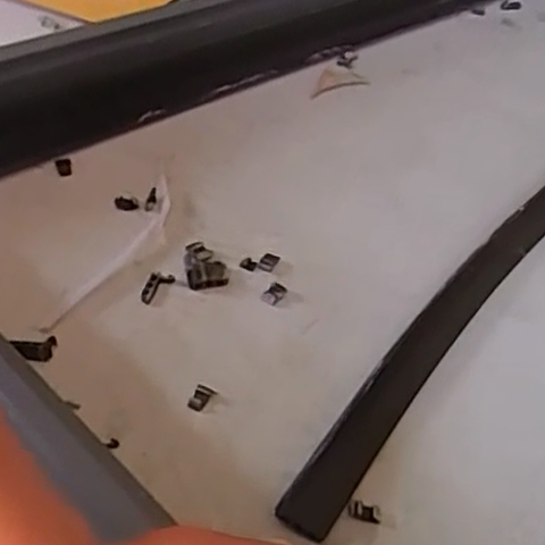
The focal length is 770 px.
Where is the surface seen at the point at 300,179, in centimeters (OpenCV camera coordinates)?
(2.3, -7.6, 64.1)

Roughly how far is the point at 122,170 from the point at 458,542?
390 mm

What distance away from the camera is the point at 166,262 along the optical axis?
547 mm

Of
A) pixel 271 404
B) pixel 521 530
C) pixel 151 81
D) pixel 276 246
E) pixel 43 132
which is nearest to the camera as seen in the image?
pixel 521 530

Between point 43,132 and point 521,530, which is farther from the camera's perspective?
point 43,132

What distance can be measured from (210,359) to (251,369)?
0.03 meters

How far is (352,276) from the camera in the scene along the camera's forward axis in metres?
0.56

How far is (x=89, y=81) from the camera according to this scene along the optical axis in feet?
2.16

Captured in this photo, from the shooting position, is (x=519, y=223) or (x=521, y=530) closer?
(x=521, y=530)

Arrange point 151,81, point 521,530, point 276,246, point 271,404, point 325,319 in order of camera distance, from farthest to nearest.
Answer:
point 151,81
point 276,246
point 325,319
point 271,404
point 521,530

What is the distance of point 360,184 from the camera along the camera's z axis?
0.65m

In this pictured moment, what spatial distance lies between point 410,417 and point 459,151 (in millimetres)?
343

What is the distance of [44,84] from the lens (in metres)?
0.63

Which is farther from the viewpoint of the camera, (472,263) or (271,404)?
(472,263)

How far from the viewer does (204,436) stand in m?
0.44

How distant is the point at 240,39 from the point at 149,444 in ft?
1.50

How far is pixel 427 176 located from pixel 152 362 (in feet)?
1.05

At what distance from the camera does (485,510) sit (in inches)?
16.56

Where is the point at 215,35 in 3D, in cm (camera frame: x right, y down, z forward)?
(-5.4, -22.4, 73.6)

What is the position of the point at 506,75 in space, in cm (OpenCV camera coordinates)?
(26.1, -21.9, 86.9)

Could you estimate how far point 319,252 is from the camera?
0.59 m

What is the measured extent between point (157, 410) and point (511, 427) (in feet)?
0.70

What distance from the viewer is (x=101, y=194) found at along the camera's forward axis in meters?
0.61
